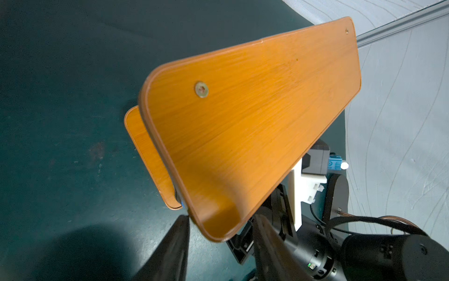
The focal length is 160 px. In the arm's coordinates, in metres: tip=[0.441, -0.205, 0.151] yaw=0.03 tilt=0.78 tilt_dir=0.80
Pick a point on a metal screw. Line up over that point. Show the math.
Metal screw: pixel (201, 90)
Spot straight below the gripper: (163, 182)
Error right in the image ≈ -0.019 m (measured parallel to the ground, though from here the point appears right of the landing spot)
Error up in the image ≈ 0.072 m
Image right, in the arm's axes = (cos(yaw), sin(yaw)) = (cos(0.03), sin(0.03)) = (1.000, 0.030)
Image up, in the arm's axes = (-sin(yaw), cos(yaw)) = (-0.030, 1.000)
Move = error right × image right + error up × image up = -0.019 × (1.000, 0.030) + 0.072 × (-0.030, 1.000) = (-0.021, 0.071) m
Goal = tip + move = (0.441, -0.205) + (-0.021, 0.071) = (0.420, -0.134) m
Distance to move = √((-0.021)² + 0.071²) = 0.074 m
Lined up already (within 0.02 m)? 0.074 ≥ 0.02, so no
